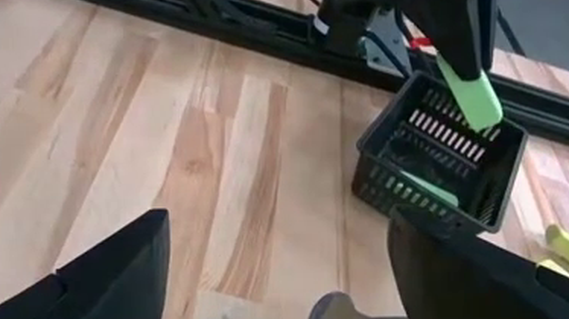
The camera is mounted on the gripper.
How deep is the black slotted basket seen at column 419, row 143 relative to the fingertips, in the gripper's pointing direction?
34.7cm.
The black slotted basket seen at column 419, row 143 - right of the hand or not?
Yes.
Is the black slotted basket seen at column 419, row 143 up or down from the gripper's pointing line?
Down.
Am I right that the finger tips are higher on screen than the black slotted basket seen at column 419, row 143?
No.
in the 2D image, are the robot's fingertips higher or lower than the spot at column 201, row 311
Higher.
